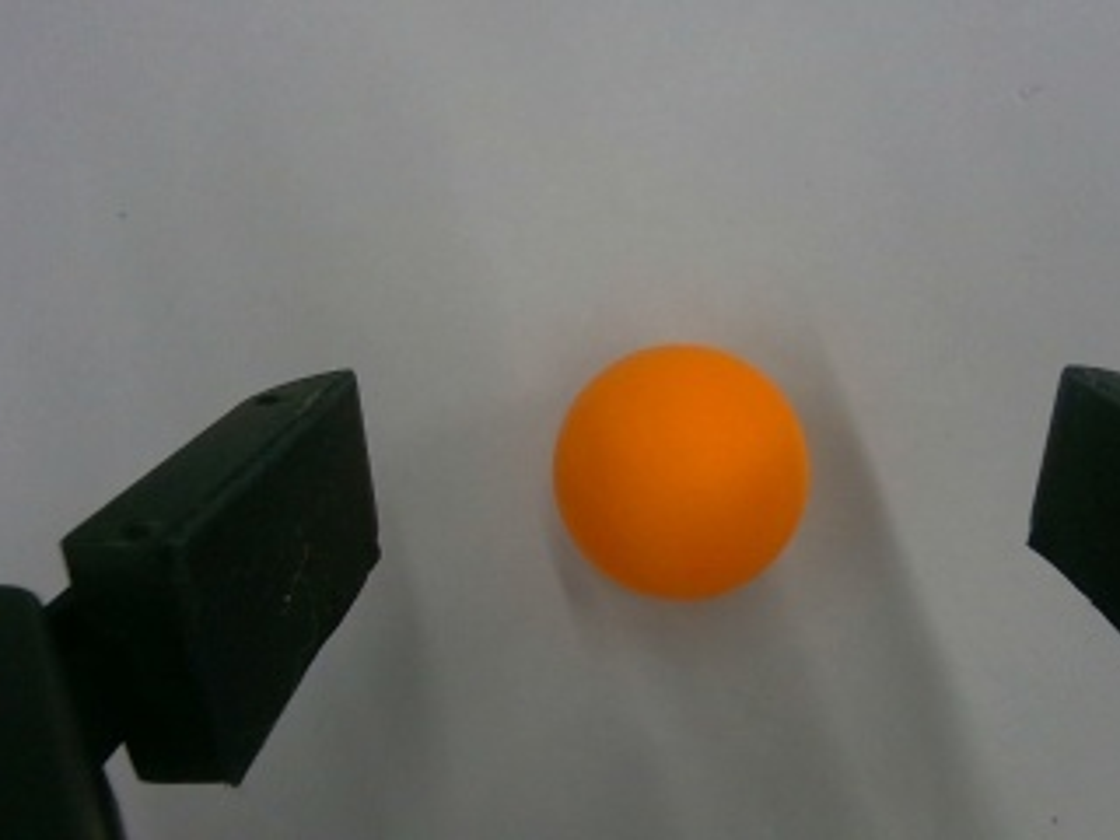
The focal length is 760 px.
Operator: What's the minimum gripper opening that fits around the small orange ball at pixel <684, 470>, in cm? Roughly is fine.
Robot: 4 centimeters
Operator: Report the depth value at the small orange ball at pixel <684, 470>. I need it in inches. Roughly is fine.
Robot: 4 inches
